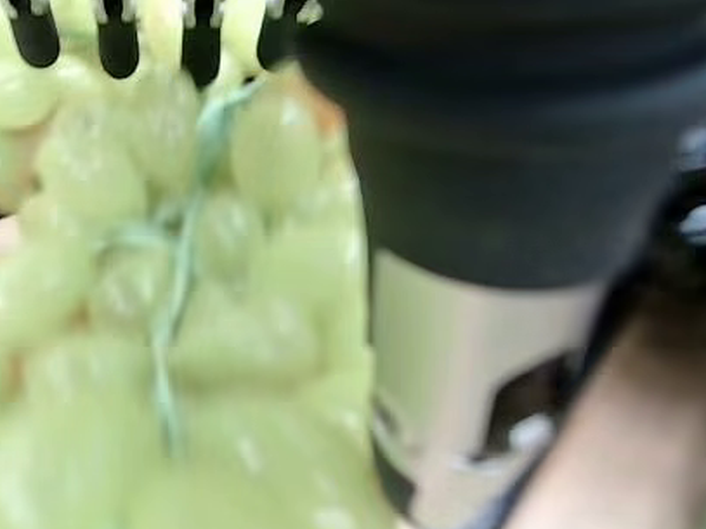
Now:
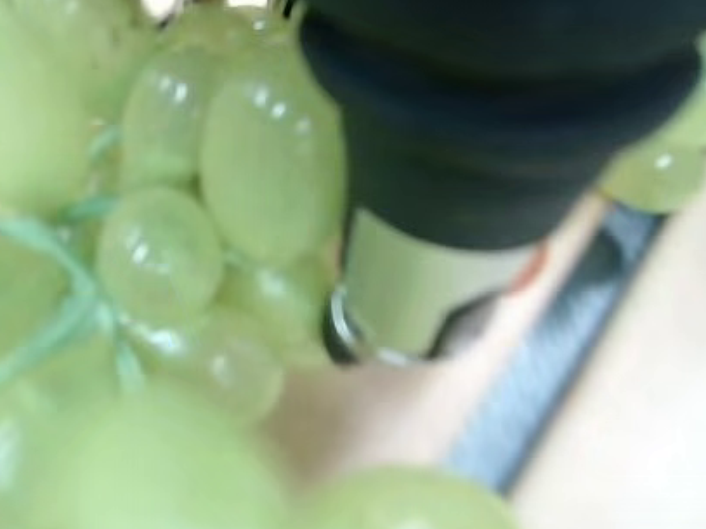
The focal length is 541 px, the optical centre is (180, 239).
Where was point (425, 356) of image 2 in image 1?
on the gripper
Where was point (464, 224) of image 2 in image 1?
on the gripper
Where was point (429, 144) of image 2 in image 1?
on the gripper
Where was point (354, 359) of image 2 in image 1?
on the gripper
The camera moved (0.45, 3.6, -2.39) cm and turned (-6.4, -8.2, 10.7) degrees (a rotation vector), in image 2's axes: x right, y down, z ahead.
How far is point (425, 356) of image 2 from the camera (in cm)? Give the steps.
Same point in image 1: it moves with the camera, so can't triangulate
Estimated depth ~ 9.1 cm
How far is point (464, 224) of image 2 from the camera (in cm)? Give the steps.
Same point in image 1: it moves with the camera, so can't triangulate
Estimated depth ~ 7.0 cm
